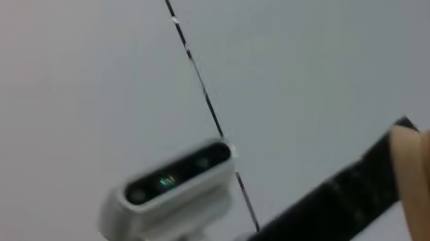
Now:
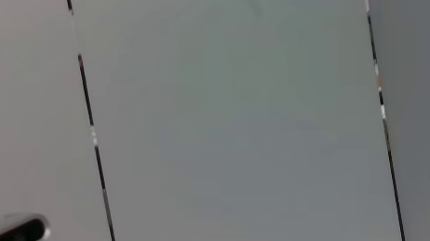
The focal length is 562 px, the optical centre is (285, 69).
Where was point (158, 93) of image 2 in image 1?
[269, 76]
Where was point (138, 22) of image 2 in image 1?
[234, 12]
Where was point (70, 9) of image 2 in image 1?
[169, 15]
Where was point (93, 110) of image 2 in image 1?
[213, 106]
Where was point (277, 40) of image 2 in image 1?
out of view
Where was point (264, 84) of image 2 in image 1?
[373, 43]
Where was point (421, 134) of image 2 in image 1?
out of view
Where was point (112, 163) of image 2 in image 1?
[242, 153]
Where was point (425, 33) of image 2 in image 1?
out of view
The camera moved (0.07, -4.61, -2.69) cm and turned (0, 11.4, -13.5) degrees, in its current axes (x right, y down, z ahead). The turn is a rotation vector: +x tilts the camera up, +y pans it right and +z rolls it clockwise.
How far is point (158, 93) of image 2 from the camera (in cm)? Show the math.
Match in image 1: (269, 76)
Lens distortion: small
With the camera's turn undone = (269, 76) rotated by (0, -11.4, 13.5) degrees = (155, 59)
Disparity in y = 59 - 93 = -34 px
Pixels from centre = 59 - 69 = -10 px
Depth = (focal length × move down - pixels from centre × move ahead) / disparity = (562 × (-4.61) - (-10) × (-2.69)) / (-34) = (-2590.82 - 26.9) / (-34) = -2617.72 / (-34) = 77.0 cm
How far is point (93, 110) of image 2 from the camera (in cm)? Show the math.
Match in image 1: (213, 106)
Lens distortion: small
With the camera's turn undone = (213, 106) rotated by (0, -11.4, 13.5) degrees = (89, 76)
Disparity in y = 76 - 110 = -34 px
Pixels from centre = 76 - 69 = 7 px
Depth = (focal length × move down - pixels from centre × move ahead) / disparity = (562 × (-4.61) - 7 × (-2.69)) / (-34) = (-2590.82 - (-18.83)) / (-34) = -2571.99 / (-34) = 75.6 cm
